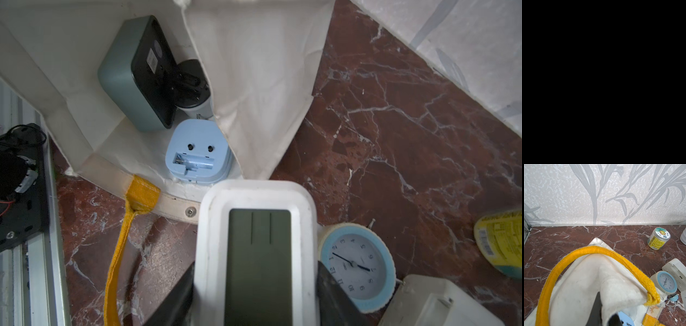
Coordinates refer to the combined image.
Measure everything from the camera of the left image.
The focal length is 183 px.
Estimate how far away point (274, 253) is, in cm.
7.8
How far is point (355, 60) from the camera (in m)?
0.376
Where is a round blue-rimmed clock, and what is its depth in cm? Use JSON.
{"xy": [357, 262], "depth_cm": 20.4}
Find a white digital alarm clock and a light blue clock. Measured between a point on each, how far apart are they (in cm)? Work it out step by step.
White digital alarm clock: at (258, 254), depth ≈ 7.7 cm
Light blue clock: at (198, 153), depth ≈ 26.5 cm
Gap in the image plane ≈ 9.8 cm
Depth gap = 26.5 - 7.7 = 18.8 cm
Distance = √(gap in the image plane² + depth gap²) = √(9.8² + 18.8²) = 21.2 cm
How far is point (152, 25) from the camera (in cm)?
26.4
